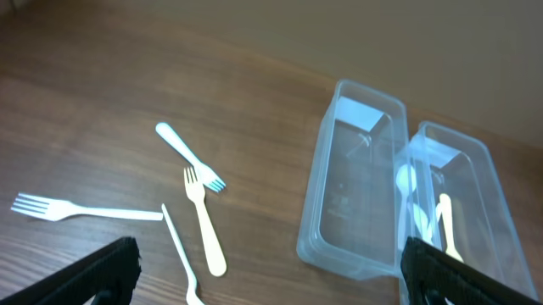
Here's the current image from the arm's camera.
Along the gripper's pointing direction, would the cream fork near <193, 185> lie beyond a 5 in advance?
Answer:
Yes
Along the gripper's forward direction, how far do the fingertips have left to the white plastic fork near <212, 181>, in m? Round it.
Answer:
That'd be 0.29 m.
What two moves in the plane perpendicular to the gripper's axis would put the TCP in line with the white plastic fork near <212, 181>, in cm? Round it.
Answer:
It's 9 cm to the left and 15 cm down in the gripper's frame.
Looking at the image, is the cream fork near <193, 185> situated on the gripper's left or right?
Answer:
Left!
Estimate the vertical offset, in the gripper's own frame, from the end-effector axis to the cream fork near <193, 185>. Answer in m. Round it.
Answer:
In the gripper's own frame, the vertical correction needed to align with the cream fork near <193, 185> is 0.15 m down.
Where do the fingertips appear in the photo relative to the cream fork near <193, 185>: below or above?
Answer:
In the photo, the fingertips are below the cream fork near <193, 185>.
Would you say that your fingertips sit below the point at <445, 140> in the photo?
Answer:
Yes.
